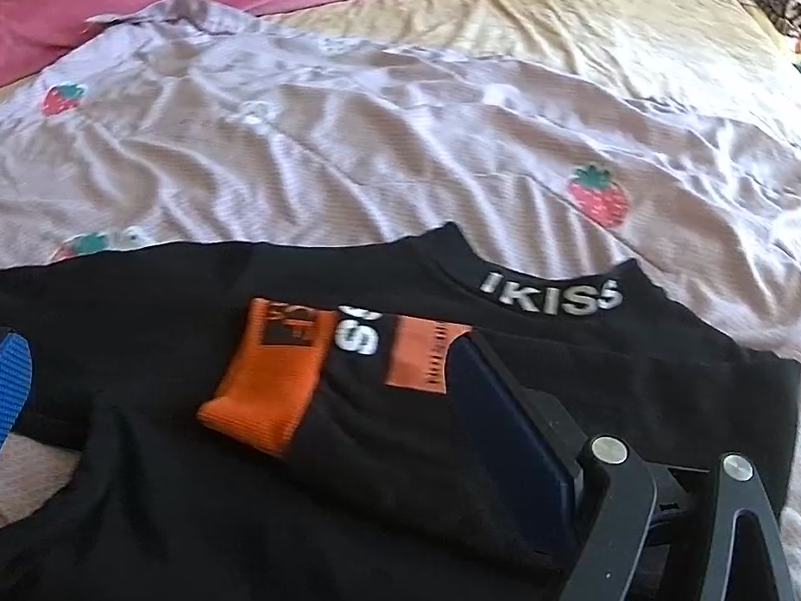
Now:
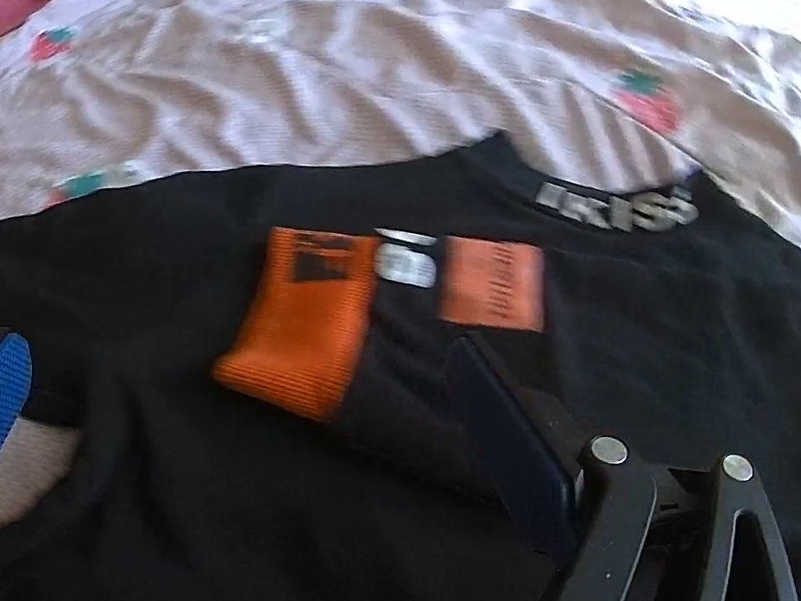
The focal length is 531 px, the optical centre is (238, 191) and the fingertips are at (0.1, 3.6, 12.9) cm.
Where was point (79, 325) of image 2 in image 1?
[79, 365]
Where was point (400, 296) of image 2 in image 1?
[350, 362]
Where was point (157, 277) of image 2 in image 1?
[151, 331]
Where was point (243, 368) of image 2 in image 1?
[221, 412]
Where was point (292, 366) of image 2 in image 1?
[258, 413]
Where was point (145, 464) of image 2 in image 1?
[136, 485]
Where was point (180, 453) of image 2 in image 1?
[164, 476]
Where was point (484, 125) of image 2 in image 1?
[442, 215]
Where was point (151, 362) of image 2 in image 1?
[143, 402]
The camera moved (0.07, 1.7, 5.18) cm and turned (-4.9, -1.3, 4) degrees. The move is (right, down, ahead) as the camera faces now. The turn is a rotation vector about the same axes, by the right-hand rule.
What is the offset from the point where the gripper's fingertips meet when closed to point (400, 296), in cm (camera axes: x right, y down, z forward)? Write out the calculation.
Same point in image 1: (350, 362)
Lens distortion: small
With the camera's turn undone = (350, 362) rotated by (4.9, 1.3, -4) degrees = (370, 305)
Disparity in x = 370 - 400 = -30 px
Pixels from centre = 370 - 238 = 132 px
Depth = (focal length * move right - pixels from centre * move ahead) / disparity = (531 * 0.07 - 132 * 5.18) / (-30) = (37.17 - 683.76) / (-30) = -646.59 / (-30) = 21.6 cm
Right of the camera ~ 6.9 cm
Down from the camera ~ 4.5 cm
Offset = (right, down, depth) - fingertips = (6.9, 4.5, 21.6) - (0.1, 3.6, 12.9) = (6.8, 0.9, 8.7) cm
If I closed now, would that point be between the fingertips? no
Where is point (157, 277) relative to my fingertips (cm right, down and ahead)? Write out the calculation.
Same point in image 1: (151, 331)
Lens distortion: too large to triangulate
Depth by eye ~ 25.8 cm
Right of the camera = (x - centre x) * depth / focal length = (157 - 238) * 25.8 / 531 = -3.9 cm
Down from the camera = (y - centre y) * depth / focal length = (277 - 191) * 25.8 / 531 = 4.2 cm
Offset = (right, down, depth) - fingertips = (-3.9, 4.2, 25.8) - (0.1, 3.6, 12.9) = (-4.0, 0.6, 12.9) cm
If I closed now, would that point be between the fingertips? no
